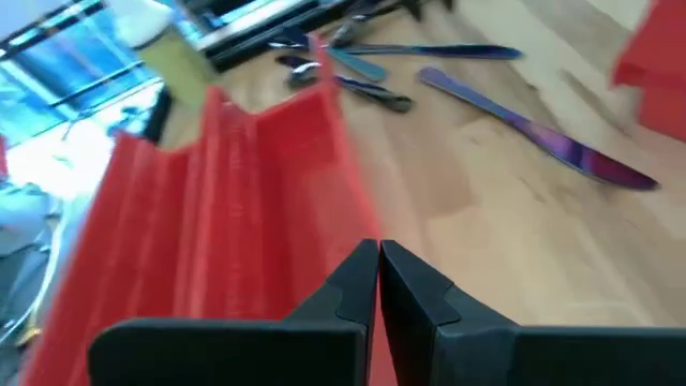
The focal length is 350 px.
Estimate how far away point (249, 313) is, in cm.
21.4
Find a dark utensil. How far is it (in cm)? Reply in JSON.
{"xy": [590, 161], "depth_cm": 24.8}
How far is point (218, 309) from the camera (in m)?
0.194
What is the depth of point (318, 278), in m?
0.265
